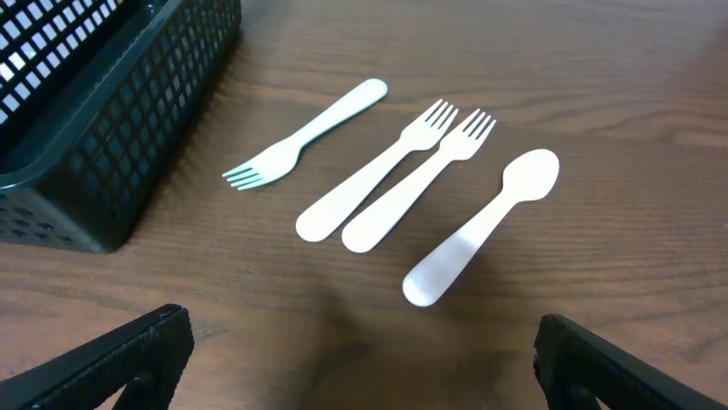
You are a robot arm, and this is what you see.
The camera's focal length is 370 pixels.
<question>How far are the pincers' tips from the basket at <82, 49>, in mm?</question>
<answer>337</answer>
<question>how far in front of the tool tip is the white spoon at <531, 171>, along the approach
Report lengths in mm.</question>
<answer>190</answer>
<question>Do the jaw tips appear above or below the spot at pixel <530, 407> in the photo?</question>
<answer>above</answer>
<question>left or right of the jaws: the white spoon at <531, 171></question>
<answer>right</answer>
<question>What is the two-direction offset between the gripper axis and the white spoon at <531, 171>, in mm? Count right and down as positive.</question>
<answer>[127, 21]</answer>
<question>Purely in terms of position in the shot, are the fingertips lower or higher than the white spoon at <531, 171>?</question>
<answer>lower</answer>
